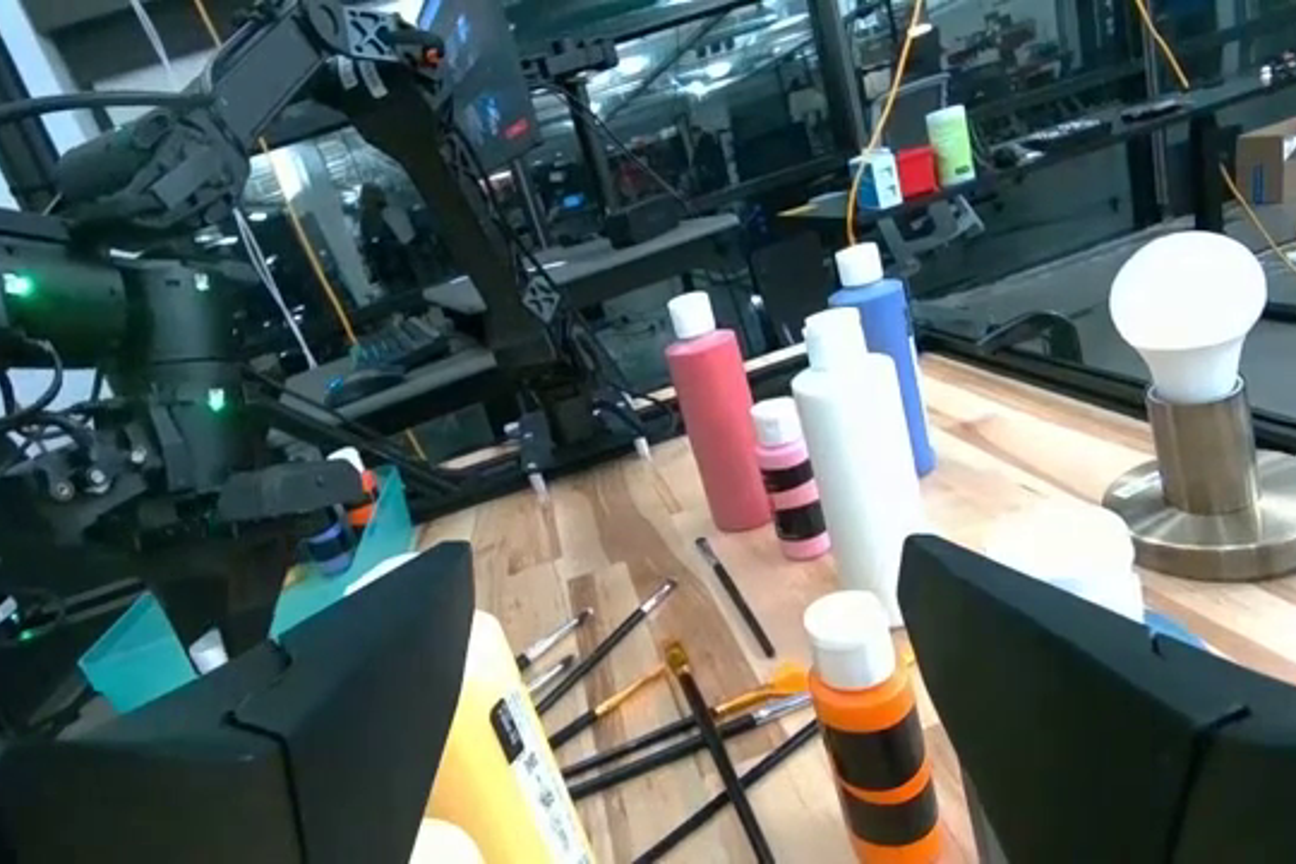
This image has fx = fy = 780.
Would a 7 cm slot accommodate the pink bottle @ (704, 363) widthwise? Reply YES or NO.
YES.
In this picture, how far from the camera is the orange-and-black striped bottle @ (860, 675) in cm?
Around 24.7 cm.
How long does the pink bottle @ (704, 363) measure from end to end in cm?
Around 17.0 cm.
